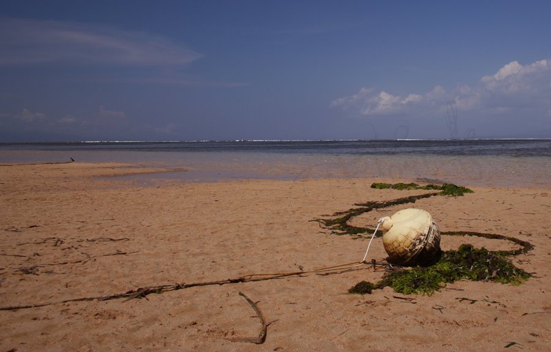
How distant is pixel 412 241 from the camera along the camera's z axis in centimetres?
525

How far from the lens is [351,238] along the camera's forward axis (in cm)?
720

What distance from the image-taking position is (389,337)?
3607 millimetres

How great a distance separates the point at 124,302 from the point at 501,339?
12.9ft

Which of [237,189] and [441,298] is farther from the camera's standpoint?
[237,189]

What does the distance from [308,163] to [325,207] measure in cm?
1756

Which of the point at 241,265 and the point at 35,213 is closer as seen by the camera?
the point at 241,265

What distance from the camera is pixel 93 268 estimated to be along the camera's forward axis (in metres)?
5.68

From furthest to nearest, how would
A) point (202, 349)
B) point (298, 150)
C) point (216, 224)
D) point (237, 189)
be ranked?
1. point (298, 150)
2. point (237, 189)
3. point (216, 224)
4. point (202, 349)

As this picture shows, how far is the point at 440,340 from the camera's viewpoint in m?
3.56

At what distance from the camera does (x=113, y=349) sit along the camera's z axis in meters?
3.55

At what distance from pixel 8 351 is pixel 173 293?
5.62 ft

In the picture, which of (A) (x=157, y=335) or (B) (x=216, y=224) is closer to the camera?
(A) (x=157, y=335)

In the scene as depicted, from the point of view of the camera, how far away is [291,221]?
873cm

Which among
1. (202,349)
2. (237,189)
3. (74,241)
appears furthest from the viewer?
(237,189)

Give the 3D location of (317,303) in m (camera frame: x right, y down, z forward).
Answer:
(0.47, 1.44, 4.40)

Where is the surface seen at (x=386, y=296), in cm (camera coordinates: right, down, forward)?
(129, 140, 453)

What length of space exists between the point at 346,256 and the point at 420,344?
2.63m

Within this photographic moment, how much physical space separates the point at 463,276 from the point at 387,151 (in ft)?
138

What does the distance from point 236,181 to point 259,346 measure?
1375 cm

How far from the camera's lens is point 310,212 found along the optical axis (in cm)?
976

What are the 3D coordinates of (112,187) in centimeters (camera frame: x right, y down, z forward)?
(-642, 45, 1537)

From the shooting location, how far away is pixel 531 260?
5.69m
